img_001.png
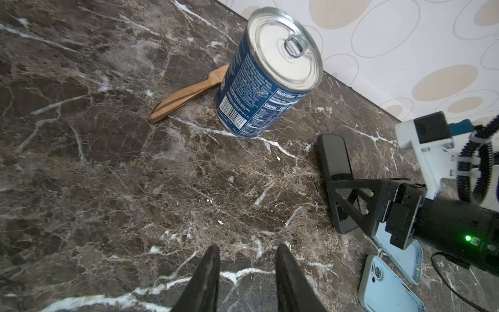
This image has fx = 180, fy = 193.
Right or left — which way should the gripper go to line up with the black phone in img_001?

right

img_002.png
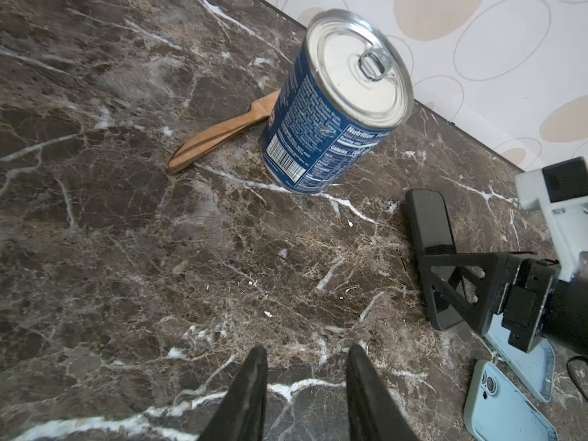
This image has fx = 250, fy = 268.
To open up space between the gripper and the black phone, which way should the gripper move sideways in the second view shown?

left

